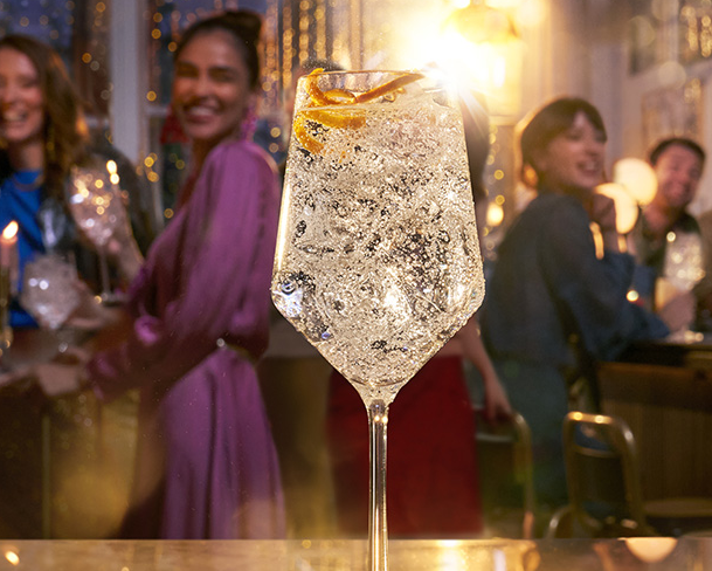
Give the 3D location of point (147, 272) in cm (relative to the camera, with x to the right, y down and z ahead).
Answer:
(-31, -2, 183)

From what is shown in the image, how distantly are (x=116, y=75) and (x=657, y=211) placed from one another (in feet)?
8.85

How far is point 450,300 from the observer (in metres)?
0.49

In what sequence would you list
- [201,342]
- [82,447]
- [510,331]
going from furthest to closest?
[510,331]
[82,447]
[201,342]

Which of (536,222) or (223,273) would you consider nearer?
(223,273)

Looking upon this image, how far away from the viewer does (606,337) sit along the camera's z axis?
9.64 ft

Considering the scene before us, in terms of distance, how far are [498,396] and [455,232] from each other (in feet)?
6.35

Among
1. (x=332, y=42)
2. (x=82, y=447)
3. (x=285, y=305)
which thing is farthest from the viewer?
(x=332, y=42)

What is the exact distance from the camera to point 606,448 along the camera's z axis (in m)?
2.64

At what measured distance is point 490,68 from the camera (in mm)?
5072

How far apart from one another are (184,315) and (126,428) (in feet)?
1.74

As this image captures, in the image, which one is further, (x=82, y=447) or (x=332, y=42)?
(x=332, y=42)

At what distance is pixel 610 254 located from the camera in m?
3.01

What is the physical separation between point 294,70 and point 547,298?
3022 mm

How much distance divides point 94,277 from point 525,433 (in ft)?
3.20

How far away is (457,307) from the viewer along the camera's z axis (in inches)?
19.3

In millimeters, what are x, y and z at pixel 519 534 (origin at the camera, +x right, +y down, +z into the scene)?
(366, 556, 2683)

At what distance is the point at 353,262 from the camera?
0.47 meters

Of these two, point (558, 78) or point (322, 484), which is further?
point (558, 78)

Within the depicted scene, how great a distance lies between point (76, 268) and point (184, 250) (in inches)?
27.8

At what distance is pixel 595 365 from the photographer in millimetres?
3066

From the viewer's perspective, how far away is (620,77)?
6.03 meters

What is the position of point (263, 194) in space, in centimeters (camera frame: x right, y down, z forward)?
(-13, -13, 173)
